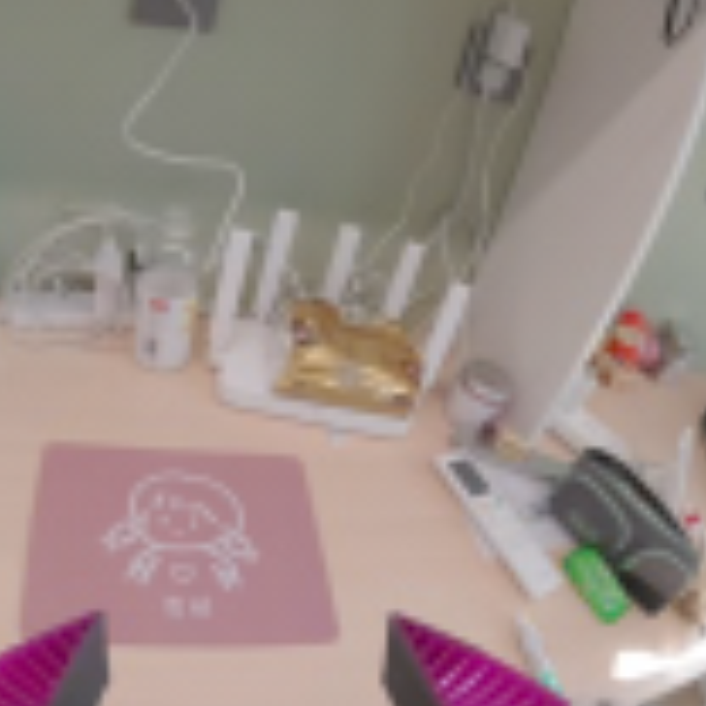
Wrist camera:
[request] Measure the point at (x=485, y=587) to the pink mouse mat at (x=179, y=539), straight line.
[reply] 301 millimetres
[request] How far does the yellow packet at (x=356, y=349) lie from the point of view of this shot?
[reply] 636 millimetres
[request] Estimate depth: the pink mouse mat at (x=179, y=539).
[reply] 482 millimetres
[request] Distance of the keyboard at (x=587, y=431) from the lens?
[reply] 796 millimetres
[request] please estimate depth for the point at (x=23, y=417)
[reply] 533 millimetres
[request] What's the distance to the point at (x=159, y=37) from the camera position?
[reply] 549 millimetres
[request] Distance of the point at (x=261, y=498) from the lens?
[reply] 550 millimetres
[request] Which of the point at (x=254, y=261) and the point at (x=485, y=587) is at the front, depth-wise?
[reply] The point at (x=485, y=587)
